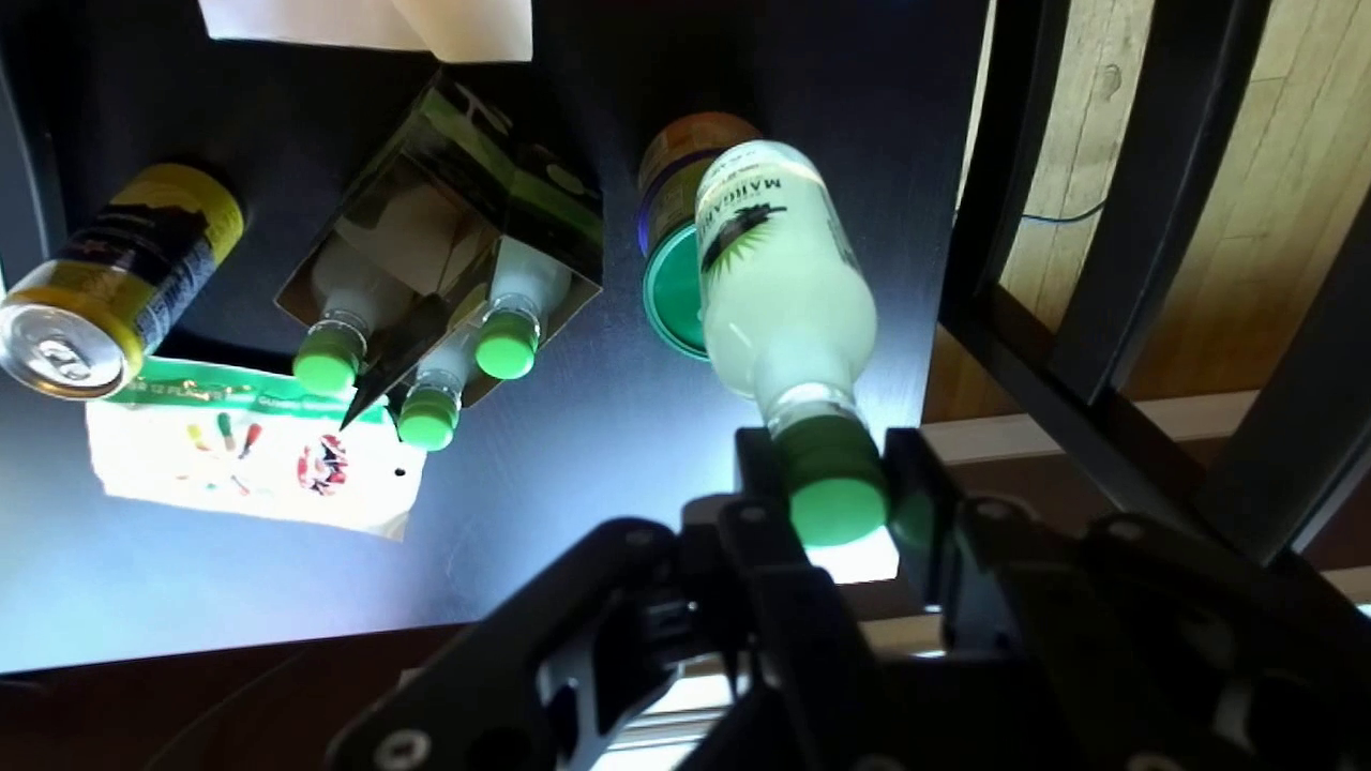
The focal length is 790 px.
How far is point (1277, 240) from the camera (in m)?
1.432
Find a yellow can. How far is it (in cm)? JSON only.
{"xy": [92, 308], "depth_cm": 34.6}
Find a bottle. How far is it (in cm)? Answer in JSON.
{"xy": [787, 303], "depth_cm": 19.9}
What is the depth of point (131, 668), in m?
1.119
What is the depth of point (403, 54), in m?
0.415
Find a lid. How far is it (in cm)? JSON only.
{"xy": [830, 458], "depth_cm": 15.8}
